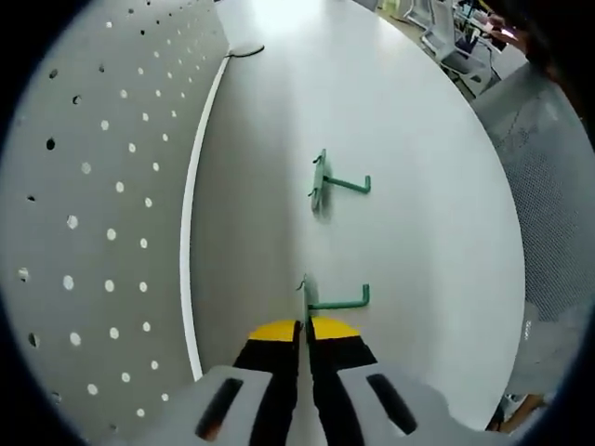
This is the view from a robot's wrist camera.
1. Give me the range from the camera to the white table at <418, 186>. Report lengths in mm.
138
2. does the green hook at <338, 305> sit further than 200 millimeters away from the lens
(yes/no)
no
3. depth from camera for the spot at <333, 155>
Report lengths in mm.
148
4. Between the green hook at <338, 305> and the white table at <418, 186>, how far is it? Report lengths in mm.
113
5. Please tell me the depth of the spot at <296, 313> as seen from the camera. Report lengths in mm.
123
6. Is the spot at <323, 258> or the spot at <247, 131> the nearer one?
spot at <323, 258>
